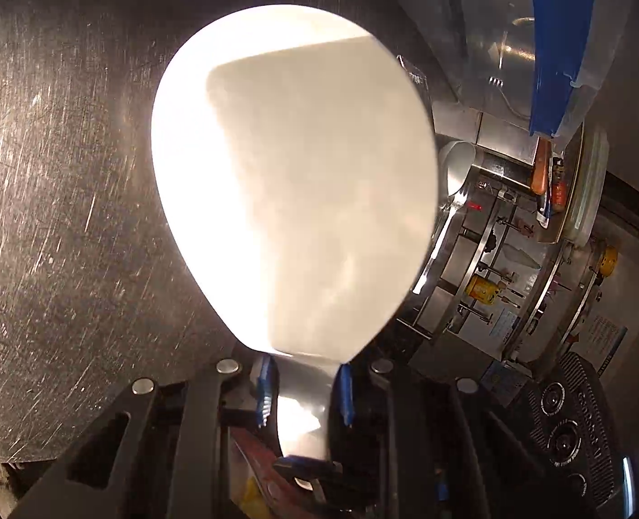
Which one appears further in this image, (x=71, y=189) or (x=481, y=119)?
(x=481, y=119)

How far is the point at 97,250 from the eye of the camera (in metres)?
0.079

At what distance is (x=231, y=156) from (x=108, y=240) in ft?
0.197

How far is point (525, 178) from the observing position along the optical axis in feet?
1.416

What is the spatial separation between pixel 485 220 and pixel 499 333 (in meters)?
1.158

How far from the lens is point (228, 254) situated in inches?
3.15

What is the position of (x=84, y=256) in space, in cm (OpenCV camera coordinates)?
(-8.6, 0.0, 7.5)

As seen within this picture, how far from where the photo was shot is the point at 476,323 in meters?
2.265

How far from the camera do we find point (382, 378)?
0.073 metres

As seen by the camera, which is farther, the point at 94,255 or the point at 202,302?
the point at 202,302

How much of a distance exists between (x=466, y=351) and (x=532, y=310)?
920 millimetres

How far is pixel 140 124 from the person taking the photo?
2.87 inches

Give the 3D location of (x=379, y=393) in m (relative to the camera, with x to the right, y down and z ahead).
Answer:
(0.018, 0.039, 0.072)

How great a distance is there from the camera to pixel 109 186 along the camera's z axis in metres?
0.074

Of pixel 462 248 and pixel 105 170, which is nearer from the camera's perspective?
pixel 105 170

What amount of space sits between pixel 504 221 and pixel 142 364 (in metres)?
2.588

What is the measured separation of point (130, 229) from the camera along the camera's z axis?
87 mm

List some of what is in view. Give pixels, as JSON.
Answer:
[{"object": "container", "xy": [576, 46]}, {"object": "worktop", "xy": [54, 227]}, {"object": "spoon", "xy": [295, 191]}]
